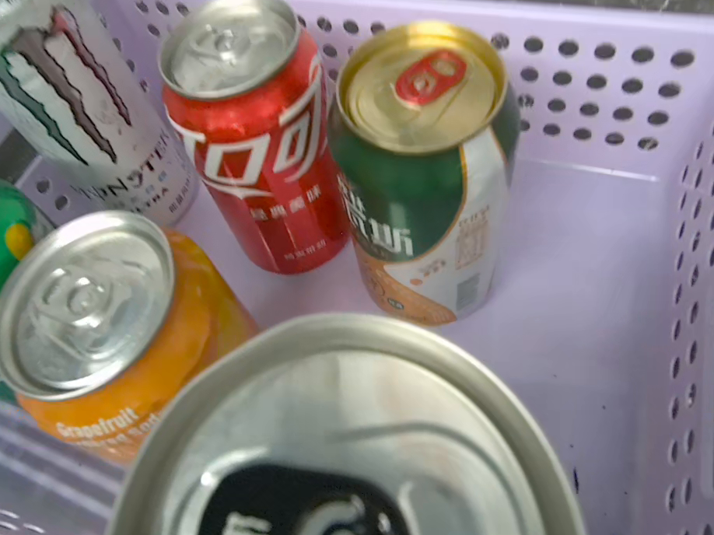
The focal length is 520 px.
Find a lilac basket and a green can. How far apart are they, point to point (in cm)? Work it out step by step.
Lilac basket: pixel (640, 328), depth ~ 23.0 cm
Green can: pixel (422, 134), depth ~ 16.1 cm
Offset across the image ~ 12.5 cm
Depth offset = 23.0 - 16.1 = 6.9 cm
Distance = sqrt(offset across the image**2 + depth offset**2) = sqrt(12.5**2 + 6.9**2) = 14.3 cm
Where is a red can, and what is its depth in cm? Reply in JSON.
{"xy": [241, 68], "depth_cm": 19.3}
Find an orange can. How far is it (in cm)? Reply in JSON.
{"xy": [121, 312], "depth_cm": 14.4}
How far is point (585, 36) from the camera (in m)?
0.23
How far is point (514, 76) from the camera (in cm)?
25.3
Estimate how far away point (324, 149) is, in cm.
21.8
